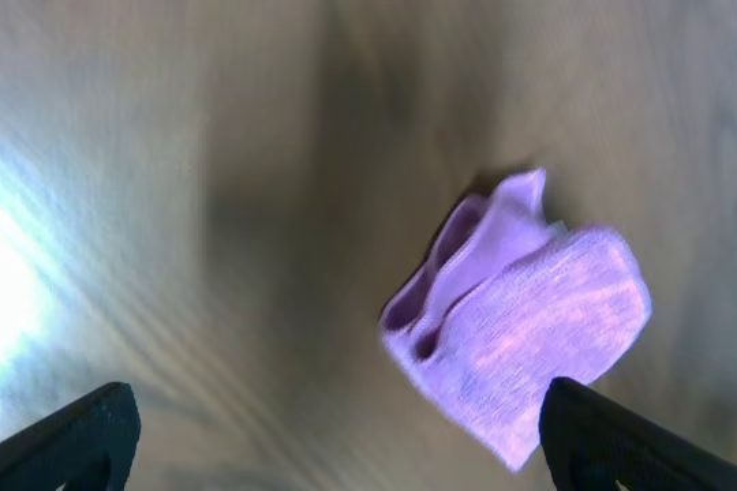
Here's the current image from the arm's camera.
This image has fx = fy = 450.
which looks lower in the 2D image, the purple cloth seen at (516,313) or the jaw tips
the jaw tips
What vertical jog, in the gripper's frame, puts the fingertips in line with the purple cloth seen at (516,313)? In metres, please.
0.068 m down
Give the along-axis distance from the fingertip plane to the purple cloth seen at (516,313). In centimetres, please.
~13.2 cm
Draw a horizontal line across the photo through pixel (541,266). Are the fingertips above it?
no
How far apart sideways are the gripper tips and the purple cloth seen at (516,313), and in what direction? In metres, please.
0.103 m right
